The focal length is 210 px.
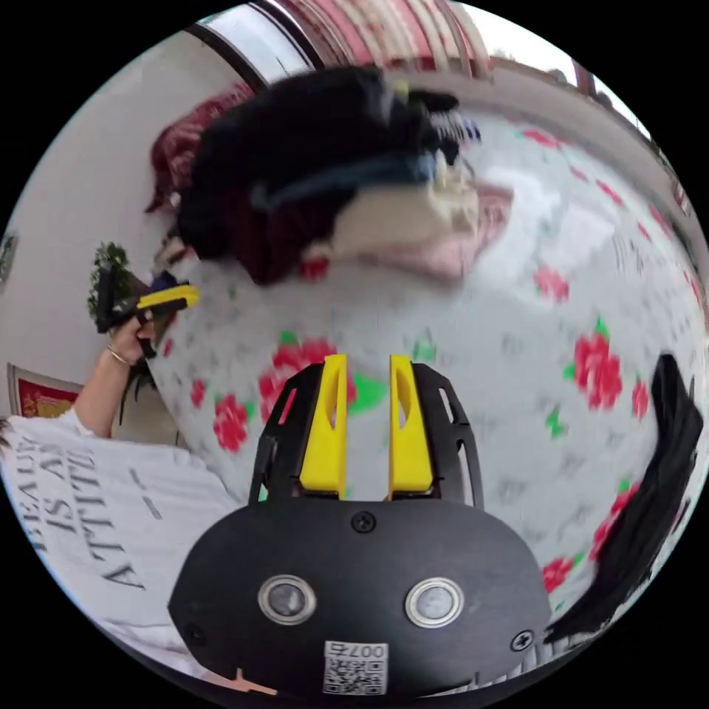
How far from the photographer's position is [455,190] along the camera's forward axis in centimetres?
16.5

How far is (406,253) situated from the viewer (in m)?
0.242

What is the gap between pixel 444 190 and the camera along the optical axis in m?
0.164

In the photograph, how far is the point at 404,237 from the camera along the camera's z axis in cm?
22.4

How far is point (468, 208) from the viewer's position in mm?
186

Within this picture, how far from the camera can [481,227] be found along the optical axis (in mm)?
204

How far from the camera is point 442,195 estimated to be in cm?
17.0

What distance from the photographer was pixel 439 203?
0.177 m

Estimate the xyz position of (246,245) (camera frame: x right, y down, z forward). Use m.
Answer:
(-0.185, -0.196, 0.294)

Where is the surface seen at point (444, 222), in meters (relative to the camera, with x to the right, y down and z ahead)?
(0.105, -0.158, 0.194)

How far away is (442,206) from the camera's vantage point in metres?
0.180
